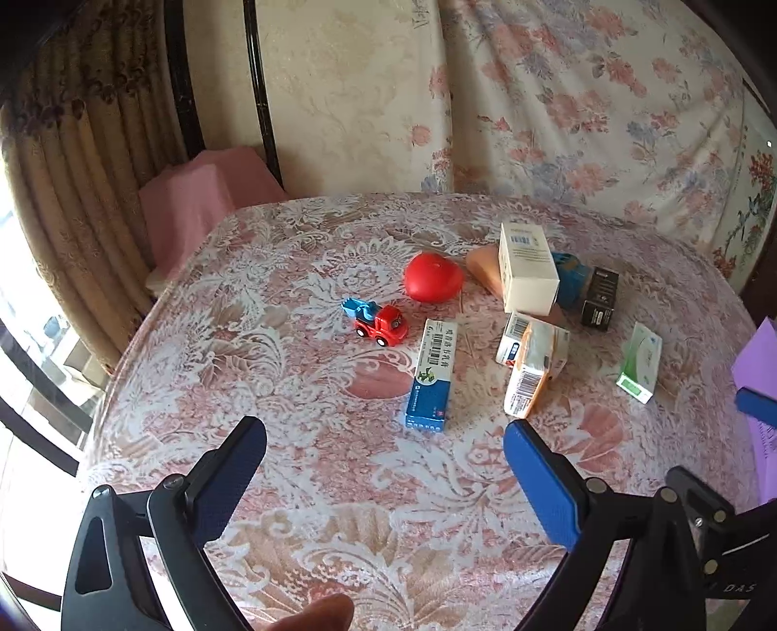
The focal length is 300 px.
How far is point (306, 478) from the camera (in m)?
0.224
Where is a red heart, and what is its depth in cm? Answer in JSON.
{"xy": [432, 277], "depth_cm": 31.9}
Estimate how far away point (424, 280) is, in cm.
32.1
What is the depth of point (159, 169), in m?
0.696
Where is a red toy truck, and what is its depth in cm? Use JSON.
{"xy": [379, 323], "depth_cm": 29.7}
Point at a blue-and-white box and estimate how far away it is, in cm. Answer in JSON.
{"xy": [430, 390], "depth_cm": 24.7}
